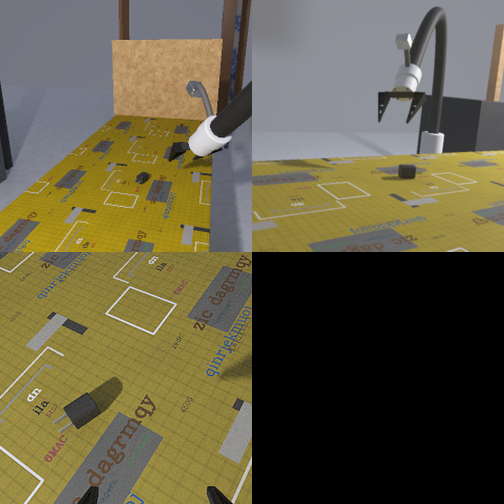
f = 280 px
1. Which of these two is further from the camera: point <64, 367>, the plug at <79, 412>?
point <64, 367>
2. Guess how far point <109, 368> is from the lens. Report lengths in millimetres. Leave out the unit.
349
3. I'd like the distance from the camera to point <228, 340>. Report lengths in millimetres. Leave out the unit.
350
